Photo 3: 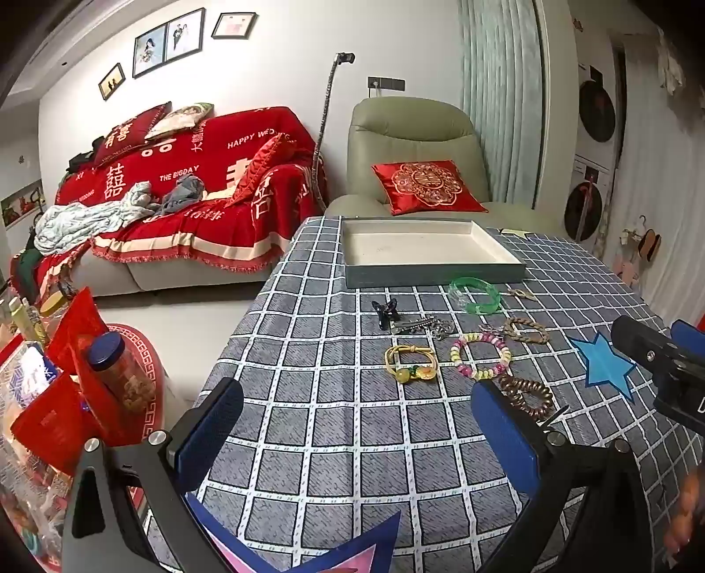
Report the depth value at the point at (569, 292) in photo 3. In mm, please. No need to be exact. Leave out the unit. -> 370
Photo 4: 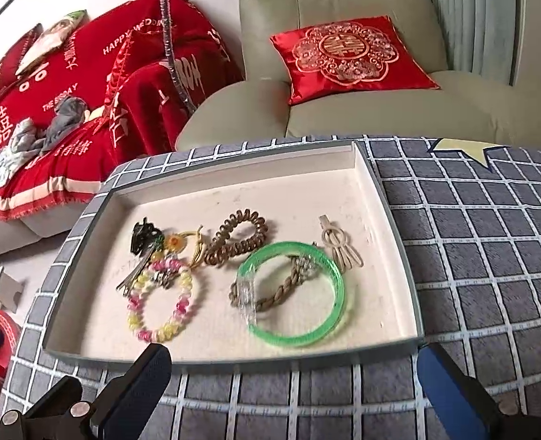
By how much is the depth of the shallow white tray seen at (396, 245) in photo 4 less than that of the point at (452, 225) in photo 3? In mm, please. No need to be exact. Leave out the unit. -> 355
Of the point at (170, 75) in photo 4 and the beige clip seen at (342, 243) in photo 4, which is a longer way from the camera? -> point at (170, 75) in photo 4
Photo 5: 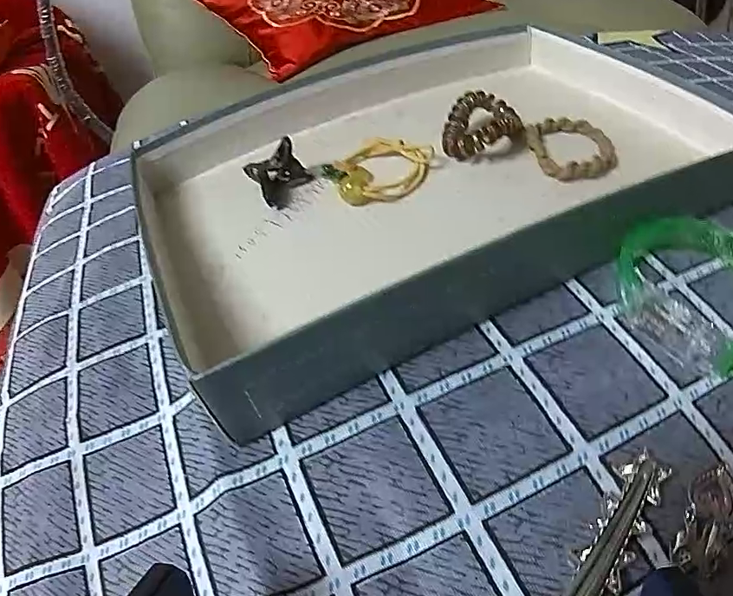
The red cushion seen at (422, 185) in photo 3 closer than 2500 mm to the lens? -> Yes.
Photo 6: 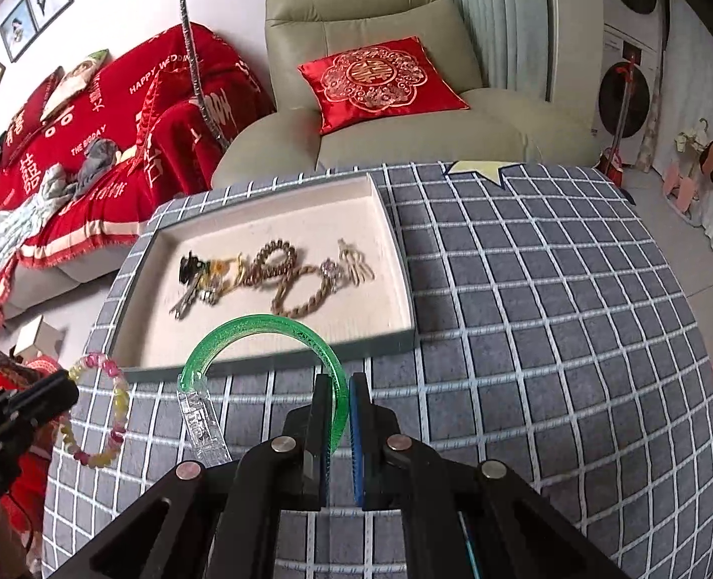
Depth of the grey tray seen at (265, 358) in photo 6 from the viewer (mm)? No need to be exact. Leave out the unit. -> 216
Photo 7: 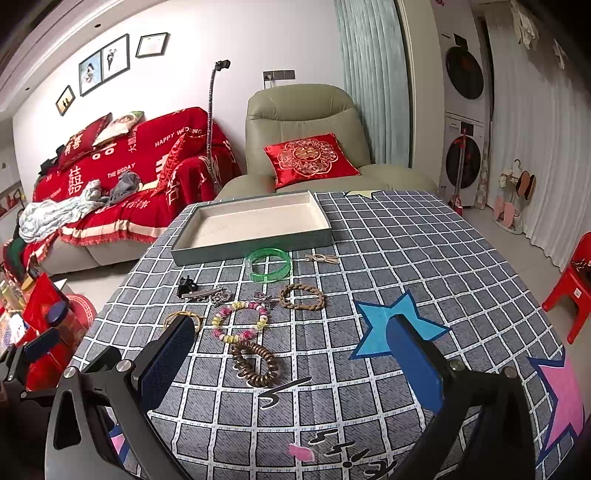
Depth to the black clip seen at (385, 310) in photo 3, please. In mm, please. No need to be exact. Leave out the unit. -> 310
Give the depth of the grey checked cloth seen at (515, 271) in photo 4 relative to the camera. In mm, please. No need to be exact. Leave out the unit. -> 177
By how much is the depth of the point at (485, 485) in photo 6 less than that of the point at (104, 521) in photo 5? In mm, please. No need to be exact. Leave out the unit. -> 95
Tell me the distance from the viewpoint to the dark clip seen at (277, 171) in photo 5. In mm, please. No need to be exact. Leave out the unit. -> 261
